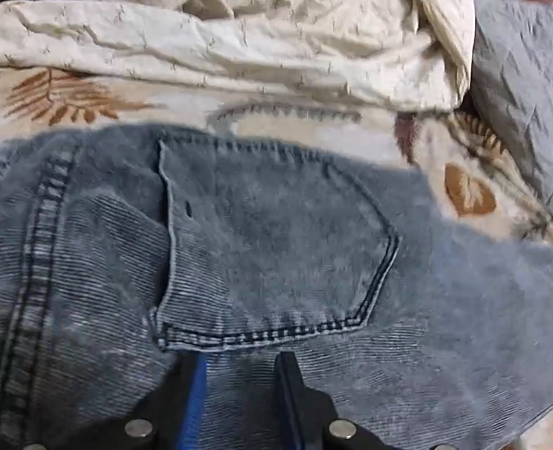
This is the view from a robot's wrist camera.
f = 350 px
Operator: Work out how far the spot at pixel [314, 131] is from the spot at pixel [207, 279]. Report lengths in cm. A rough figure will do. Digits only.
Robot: 28
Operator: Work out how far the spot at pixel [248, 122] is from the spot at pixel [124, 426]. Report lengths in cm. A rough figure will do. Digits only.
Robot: 31
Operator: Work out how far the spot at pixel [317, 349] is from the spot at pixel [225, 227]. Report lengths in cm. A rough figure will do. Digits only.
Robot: 6
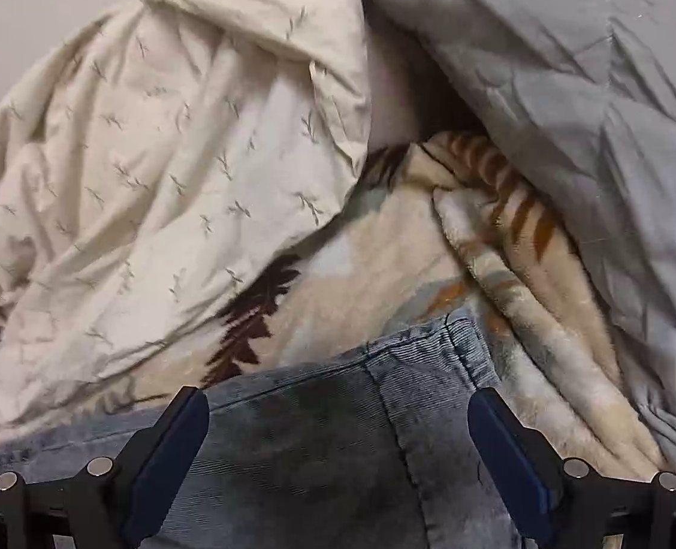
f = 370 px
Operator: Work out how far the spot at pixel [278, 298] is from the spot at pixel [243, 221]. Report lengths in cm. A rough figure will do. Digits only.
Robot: 6
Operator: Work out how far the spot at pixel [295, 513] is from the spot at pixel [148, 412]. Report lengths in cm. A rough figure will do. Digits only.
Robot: 13
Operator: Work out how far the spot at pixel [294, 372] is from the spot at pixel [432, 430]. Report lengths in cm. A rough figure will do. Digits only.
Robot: 9
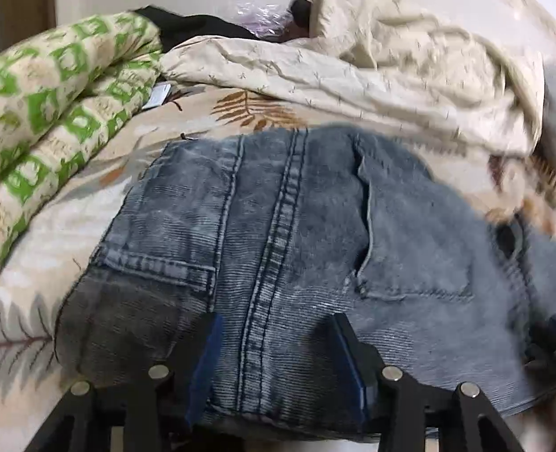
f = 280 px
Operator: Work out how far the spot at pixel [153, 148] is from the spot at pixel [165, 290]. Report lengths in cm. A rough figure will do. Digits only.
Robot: 19
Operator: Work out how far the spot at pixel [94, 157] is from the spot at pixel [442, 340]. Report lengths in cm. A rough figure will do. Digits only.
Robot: 34
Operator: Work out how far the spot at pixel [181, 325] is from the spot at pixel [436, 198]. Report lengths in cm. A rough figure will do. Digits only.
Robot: 23
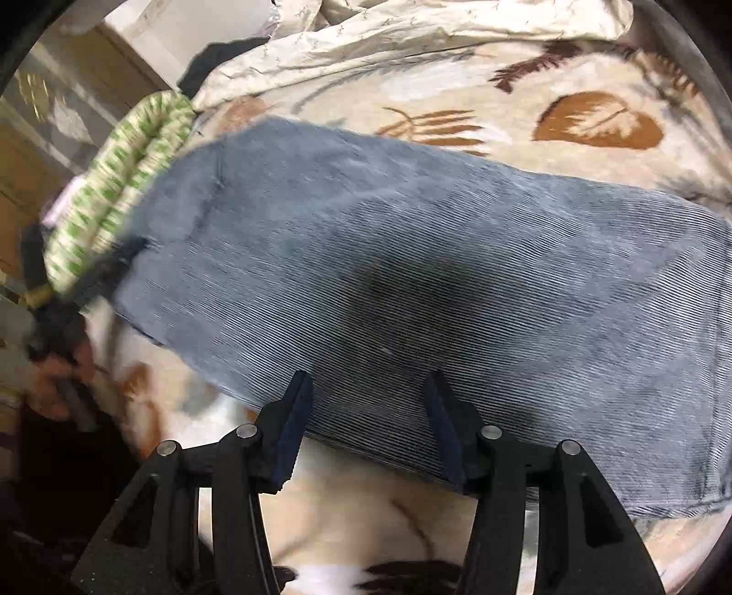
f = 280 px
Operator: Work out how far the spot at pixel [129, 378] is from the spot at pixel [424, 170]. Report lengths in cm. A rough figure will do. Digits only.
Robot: 32
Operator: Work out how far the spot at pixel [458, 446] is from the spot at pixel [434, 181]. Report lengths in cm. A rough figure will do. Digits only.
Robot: 13
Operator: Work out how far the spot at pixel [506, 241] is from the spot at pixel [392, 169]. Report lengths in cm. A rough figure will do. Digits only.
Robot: 8
